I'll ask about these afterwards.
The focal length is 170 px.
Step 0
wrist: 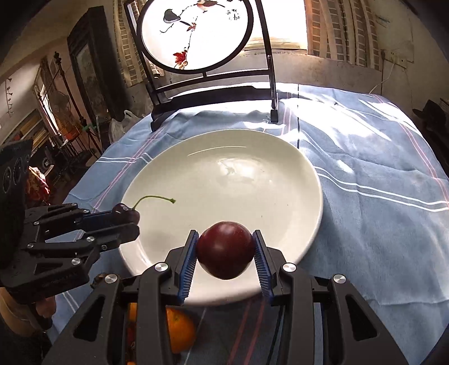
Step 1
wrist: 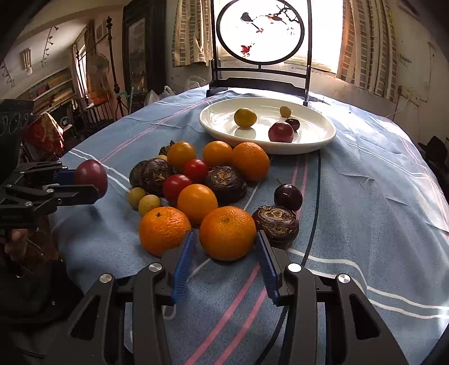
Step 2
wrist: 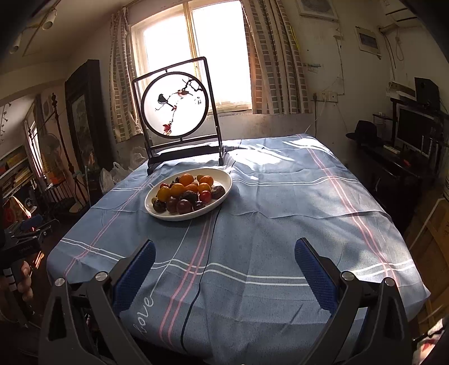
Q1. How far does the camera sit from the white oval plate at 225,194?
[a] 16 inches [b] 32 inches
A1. a

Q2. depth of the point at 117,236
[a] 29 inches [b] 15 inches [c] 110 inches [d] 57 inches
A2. b

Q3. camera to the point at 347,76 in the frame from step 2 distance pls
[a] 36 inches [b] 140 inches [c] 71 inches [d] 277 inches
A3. a

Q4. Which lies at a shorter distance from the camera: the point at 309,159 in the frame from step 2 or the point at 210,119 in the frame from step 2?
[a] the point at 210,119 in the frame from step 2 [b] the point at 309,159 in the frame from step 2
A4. b

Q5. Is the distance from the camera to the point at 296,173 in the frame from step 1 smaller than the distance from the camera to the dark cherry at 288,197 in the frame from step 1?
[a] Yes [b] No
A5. b

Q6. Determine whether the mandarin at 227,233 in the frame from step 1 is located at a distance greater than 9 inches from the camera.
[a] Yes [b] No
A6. b

